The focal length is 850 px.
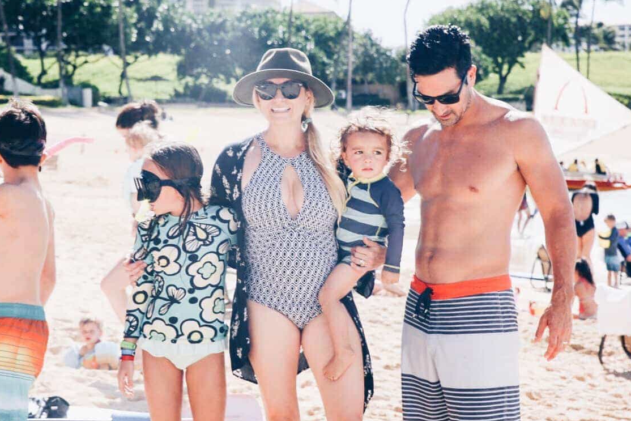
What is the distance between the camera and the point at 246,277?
3403 mm

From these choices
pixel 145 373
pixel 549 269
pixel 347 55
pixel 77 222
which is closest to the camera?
pixel 145 373

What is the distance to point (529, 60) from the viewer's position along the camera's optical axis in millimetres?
71296

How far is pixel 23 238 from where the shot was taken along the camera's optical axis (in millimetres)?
3240

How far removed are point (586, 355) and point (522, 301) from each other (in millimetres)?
1855

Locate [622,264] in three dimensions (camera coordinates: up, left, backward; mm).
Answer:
(-884, -5077, -14486)

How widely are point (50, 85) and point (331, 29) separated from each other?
817 inches

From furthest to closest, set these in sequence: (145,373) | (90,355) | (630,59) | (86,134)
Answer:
(630,59)
(86,134)
(90,355)
(145,373)

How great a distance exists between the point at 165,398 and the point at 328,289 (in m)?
0.75

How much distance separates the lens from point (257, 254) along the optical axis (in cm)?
335

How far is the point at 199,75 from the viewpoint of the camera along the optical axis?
170 ft

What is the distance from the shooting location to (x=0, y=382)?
3.17 m

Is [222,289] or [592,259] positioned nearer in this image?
[222,289]

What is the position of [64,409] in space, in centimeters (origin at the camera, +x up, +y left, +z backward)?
(-120, 151, -510)

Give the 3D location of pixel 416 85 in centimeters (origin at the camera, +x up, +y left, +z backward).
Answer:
(52, -42, -356)

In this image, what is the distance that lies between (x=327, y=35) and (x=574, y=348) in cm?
5117

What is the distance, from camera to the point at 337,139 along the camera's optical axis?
3488 mm

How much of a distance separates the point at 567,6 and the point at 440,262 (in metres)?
67.4

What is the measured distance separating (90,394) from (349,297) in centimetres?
324

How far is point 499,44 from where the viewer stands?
62.4 m

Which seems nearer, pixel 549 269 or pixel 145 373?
pixel 145 373

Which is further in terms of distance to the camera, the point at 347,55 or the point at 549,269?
the point at 347,55

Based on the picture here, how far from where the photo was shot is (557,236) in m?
3.37
